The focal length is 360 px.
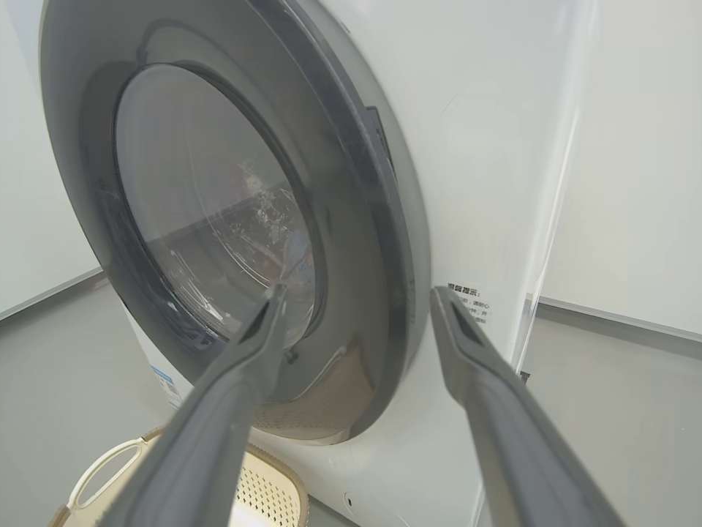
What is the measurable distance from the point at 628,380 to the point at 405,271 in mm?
762

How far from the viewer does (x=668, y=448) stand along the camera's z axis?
23.42 inches

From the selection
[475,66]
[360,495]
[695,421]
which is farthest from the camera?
[695,421]

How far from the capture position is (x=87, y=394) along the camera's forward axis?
744mm

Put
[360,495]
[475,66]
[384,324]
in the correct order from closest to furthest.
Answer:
[475,66], [384,324], [360,495]

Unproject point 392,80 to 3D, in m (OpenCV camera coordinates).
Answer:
(0.022, -0.100, 0.196)

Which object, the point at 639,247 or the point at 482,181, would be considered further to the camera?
the point at 639,247

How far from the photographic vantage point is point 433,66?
182 mm

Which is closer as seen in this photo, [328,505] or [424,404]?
[424,404]

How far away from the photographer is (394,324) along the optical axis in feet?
0.781

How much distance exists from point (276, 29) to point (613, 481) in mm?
742

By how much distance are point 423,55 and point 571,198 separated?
2.114ft

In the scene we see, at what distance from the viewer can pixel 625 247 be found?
69.3 cm

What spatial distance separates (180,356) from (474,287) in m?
0.369

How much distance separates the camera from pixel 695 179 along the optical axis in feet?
1.955

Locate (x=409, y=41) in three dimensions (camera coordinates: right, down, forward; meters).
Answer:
(0.030, -0.113, 0.182)

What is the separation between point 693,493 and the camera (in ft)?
1.734

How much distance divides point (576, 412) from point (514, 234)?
634 mm

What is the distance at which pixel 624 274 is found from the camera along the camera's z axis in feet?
2.347

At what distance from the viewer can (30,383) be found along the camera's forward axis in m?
0.783

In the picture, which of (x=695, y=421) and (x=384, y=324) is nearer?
(x=384, y=324)

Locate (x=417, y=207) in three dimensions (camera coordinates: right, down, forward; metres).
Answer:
(0.040, -0.034, 0.219)

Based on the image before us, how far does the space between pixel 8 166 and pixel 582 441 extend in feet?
4.261
